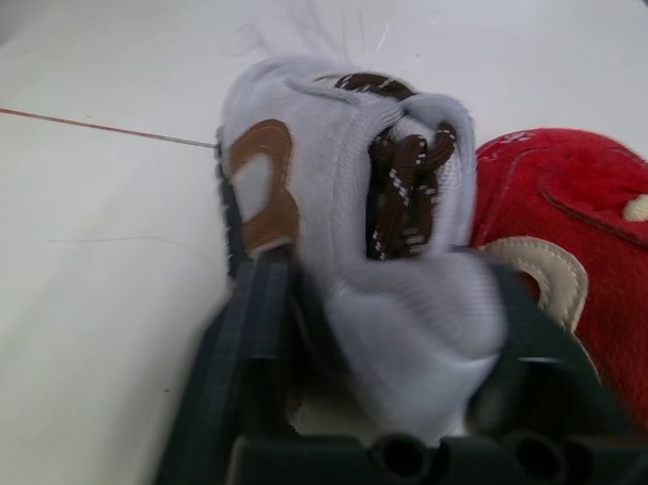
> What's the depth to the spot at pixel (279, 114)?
11.4 centimetres, roughly.
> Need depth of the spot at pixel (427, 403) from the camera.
Somewhere near 6.5 centimetres.
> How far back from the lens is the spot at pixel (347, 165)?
Roughly 8.3 centimetres from the viewpoint.
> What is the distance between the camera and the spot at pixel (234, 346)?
6.5 centimetres from the camera.
